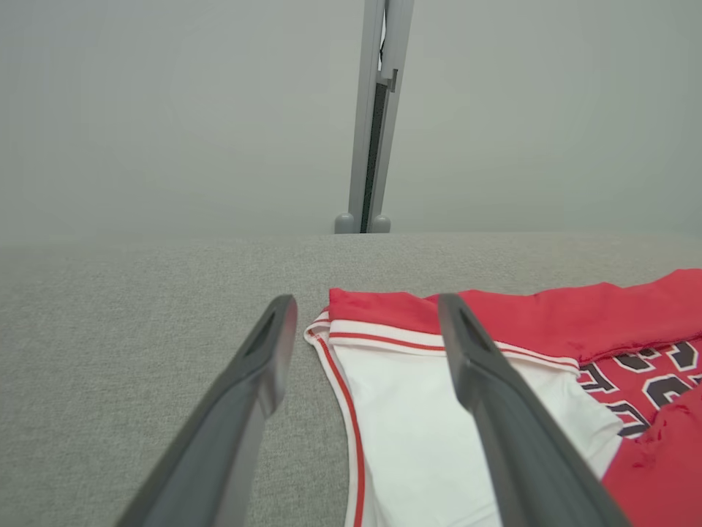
The point at 390,308 is how far from the point at 614,380? Answer in a sentence. Answer: Measured in 3D, the distance from the point at 614,380 to the point at 390,308 is 16.2 centimeters.
Find the depth of the point at 92,430. Answer in a sentence. Answer: In this image, the depth of the point at 92,430 is roughly 19.0 centimeters.
Find out if the point at 614,380 is farther than 10 centimeters from the camera
True or false? Answer: True.
